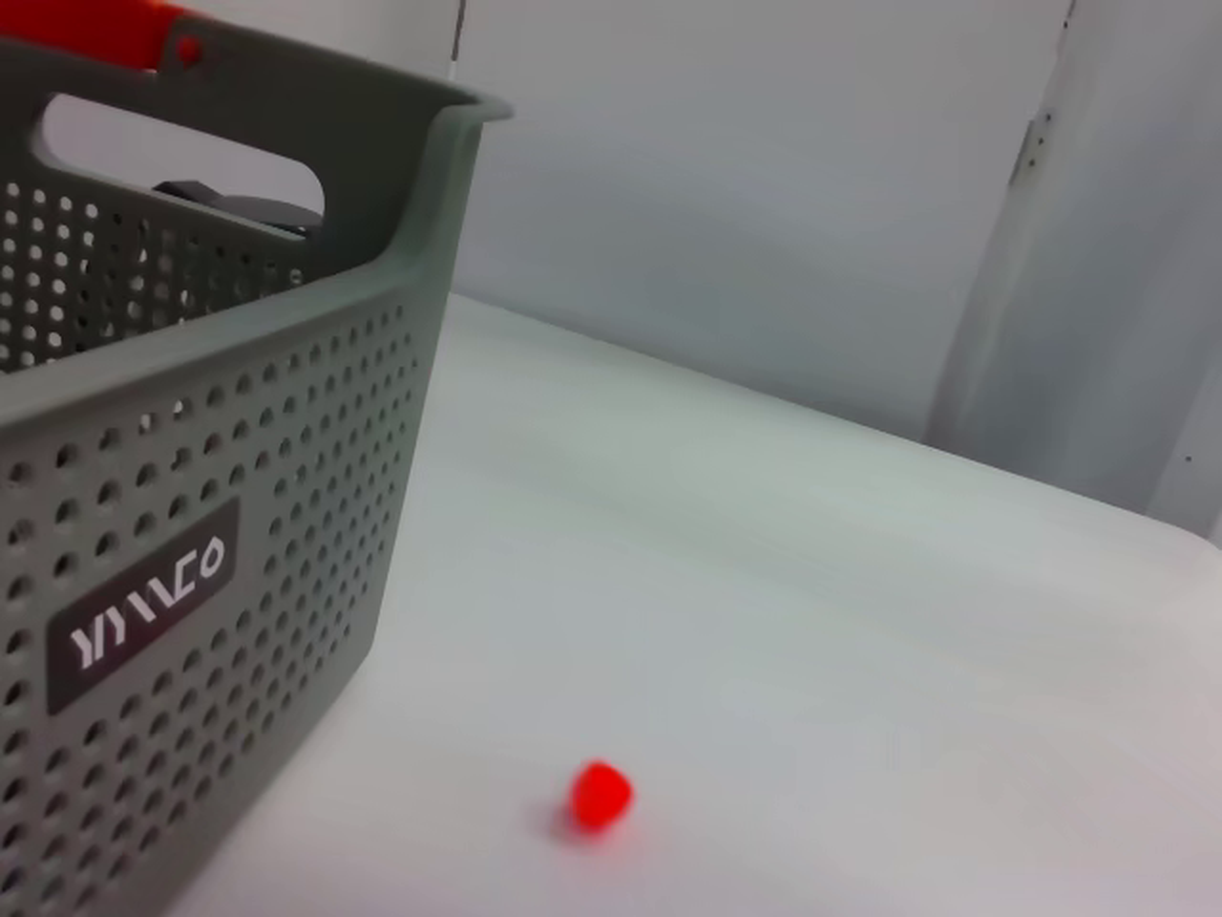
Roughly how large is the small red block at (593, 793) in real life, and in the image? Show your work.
True size ≈ 1.8 cm
Opposite edges: (578, 778), (617, 817)
Apparent size = sqrt((617 - 578)^2 + (817 - 778)^2) = 55 px
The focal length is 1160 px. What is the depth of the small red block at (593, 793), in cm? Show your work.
Depth = focal length * true size / apparent size = 1160 * 1.8 / 55 = 38.0 cm
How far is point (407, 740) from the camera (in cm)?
37.3
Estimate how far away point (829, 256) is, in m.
0.82
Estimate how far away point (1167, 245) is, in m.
0.84
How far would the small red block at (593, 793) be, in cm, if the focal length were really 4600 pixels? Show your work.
Depth = focal length * true size / apparent size = 4600 * 1.8 / 55 = 150.5 cm
